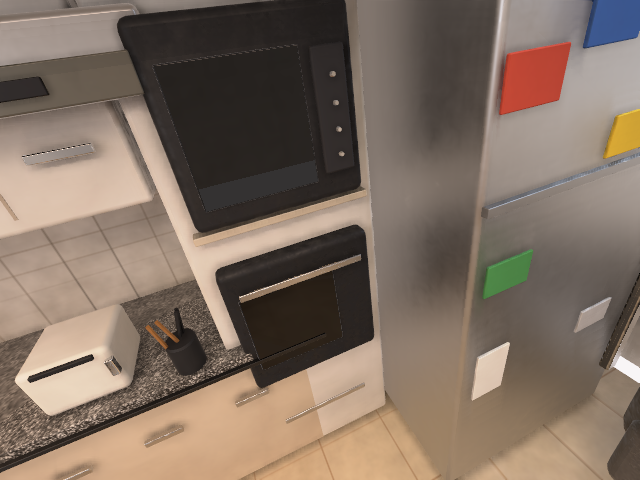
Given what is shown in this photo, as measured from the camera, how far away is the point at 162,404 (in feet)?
3.922

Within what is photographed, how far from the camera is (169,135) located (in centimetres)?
84.9

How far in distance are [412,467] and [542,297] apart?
1.195 m

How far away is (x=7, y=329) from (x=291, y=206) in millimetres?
1701

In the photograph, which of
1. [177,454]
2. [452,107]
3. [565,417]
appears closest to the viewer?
[452,107]

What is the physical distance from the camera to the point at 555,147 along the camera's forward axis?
0.815 metres

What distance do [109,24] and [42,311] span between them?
5.142 ft

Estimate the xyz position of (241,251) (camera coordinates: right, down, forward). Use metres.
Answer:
(-0.296, 0.043, 1.150)

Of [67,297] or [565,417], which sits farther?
[565,417]

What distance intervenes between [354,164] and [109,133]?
0.798 m

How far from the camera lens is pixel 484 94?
2.266 ft

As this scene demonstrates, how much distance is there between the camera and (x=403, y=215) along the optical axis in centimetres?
116.4

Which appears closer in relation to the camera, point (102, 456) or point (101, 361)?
point (101, 361)

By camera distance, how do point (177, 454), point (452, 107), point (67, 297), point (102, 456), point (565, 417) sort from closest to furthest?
point (452, 107) < point (102, 456) < point (177, 454) < point (67, 297) < point (565, 417)

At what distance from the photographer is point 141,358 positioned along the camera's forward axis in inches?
53.08

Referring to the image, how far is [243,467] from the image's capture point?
168.9 cm

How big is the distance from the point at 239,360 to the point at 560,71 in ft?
4.522

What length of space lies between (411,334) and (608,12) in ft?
3.987

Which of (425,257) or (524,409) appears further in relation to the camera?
(524,409)

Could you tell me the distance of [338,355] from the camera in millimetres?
1596

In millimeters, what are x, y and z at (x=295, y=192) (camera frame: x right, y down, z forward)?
(-85, -165, 1057)

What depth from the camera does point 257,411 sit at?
1.544 m

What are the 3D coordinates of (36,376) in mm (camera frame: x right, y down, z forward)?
(-978, 471, 1050)
